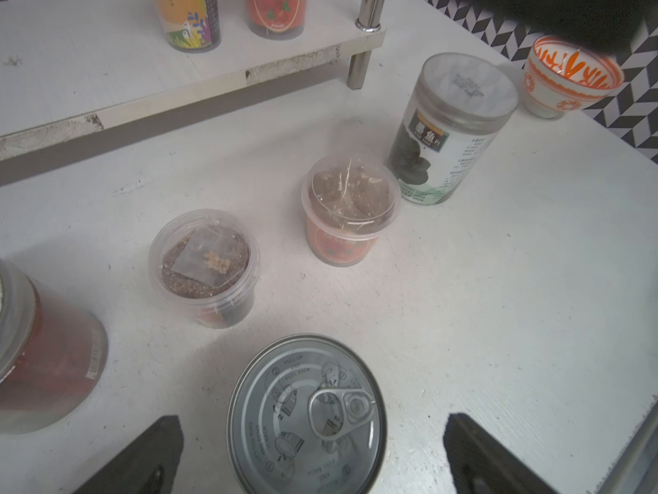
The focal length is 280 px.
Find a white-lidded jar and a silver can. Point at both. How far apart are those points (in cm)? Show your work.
White-lidded jar: at (464, 97), depth: about 22.5 cm
Silver can: at (307, 412), depth: about 13.2 cm
Difference in the image plane: about 23.3 cm
Depth difference = 22.5 - 13.2 = 9.3 cm
Distance = sqrt(difference in the image plane^2 + depth difference^2) = sqrt(23.3^2 + 9.3^2) = 25.1 cm
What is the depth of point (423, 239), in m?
0.28
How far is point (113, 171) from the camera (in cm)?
28.1
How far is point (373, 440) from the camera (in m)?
0.13
